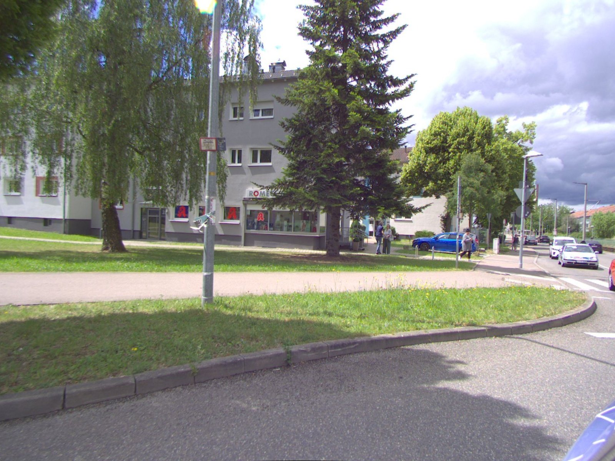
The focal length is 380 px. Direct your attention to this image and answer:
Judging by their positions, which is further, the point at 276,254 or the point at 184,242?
the point at 184,242

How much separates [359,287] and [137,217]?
846 inches

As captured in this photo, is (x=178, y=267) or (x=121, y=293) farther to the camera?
(x=178, y=267)

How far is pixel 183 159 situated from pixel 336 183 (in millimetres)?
6106

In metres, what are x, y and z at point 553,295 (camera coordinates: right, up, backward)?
(5.46, -1.39, -8.56)

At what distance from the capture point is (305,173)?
54.3ft

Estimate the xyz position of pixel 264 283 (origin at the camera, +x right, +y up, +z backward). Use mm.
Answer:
(-968, -1138, -8528)

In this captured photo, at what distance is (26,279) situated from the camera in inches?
289

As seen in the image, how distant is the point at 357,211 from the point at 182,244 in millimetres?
10367

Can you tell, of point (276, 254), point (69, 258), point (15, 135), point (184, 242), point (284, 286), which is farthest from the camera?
point (184, 242)

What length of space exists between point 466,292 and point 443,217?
38738mm

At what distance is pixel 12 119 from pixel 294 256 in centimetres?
1134

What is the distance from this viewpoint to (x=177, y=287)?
24.4ft

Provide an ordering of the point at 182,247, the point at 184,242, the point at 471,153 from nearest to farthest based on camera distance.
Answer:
1. the point at 182,247
2. the point at 184,242
3. the point at 471,153

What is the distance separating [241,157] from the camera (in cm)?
2331

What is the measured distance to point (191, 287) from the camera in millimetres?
7397

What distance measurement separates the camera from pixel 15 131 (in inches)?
505

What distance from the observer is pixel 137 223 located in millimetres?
25687

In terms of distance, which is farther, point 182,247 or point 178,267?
point 182,247

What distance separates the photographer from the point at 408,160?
4617 cm

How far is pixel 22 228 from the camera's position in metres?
25.7

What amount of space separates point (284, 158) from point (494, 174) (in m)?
20.8

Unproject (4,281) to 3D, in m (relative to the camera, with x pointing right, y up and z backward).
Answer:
(-5.71, -0.92, -7.13)
